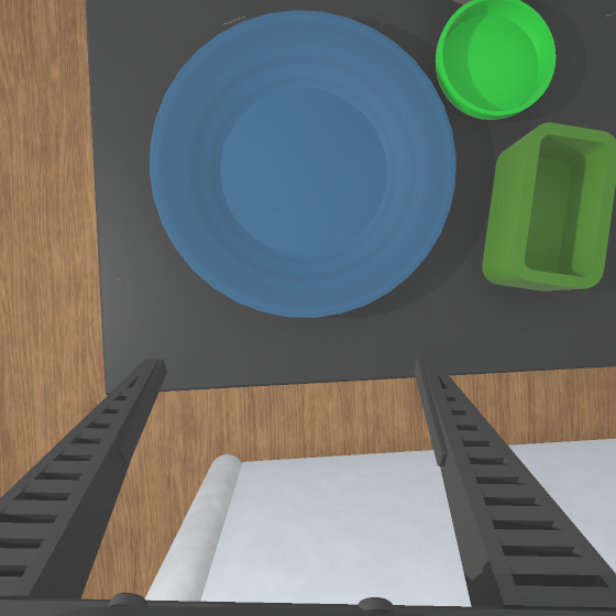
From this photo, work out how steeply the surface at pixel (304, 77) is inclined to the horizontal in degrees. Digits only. 21
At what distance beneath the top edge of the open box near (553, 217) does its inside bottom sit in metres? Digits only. 0.037
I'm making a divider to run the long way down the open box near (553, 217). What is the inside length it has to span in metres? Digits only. 0.088
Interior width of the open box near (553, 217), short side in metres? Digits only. 0.046
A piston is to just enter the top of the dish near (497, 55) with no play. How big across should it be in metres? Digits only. 0.079
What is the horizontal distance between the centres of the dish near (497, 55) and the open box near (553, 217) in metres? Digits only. 0.117
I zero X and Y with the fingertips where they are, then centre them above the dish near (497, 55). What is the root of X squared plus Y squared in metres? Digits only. 0.245
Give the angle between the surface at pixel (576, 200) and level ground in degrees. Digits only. 90
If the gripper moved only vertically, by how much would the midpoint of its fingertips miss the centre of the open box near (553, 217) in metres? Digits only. 0.198
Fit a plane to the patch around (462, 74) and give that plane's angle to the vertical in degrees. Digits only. 90
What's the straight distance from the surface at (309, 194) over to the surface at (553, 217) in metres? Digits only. 0.181
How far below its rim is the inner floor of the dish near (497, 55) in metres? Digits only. 0.012
